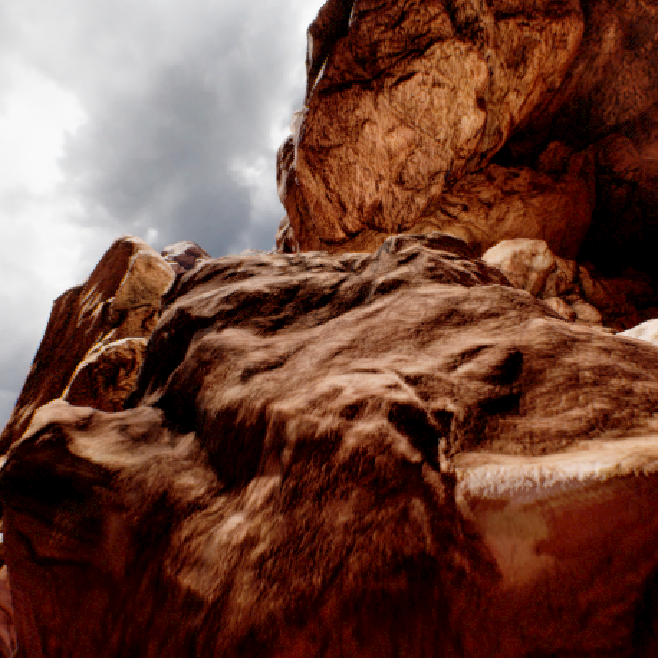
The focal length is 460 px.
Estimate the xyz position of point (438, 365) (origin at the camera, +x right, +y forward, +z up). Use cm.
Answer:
(169, 689, -55)

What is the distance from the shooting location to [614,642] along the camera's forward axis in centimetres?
402

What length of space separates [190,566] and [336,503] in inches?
103

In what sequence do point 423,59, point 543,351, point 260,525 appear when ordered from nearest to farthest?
point 260,525, point 543,351, point 423,59

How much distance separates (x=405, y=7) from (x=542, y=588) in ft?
102

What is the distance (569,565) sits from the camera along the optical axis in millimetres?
4294

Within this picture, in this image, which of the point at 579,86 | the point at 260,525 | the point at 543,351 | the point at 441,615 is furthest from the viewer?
the point at 579,86

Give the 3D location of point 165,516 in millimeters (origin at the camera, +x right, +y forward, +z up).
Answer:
(-2531, 7434, -2938)

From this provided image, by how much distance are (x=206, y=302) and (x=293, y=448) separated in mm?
6807

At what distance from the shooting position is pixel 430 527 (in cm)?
490

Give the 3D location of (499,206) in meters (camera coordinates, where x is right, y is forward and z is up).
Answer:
(12.72, 33.28, 9.13)

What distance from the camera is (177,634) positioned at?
6.46 meters

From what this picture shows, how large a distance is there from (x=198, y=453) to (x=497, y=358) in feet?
17.5

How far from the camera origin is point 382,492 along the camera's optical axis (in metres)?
5.34

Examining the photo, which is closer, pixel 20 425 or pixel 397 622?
pixel 397 622

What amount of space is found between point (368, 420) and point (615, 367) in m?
3.86

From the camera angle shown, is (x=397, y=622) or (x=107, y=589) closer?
(x=397, y=622)

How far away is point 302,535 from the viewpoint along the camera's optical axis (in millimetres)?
5694

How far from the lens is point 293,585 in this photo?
5408 mm

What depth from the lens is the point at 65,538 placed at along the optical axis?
8211mm

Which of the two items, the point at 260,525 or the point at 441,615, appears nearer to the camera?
the point at 441,615

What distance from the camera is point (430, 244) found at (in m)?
14.9

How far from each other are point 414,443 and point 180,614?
4087mm
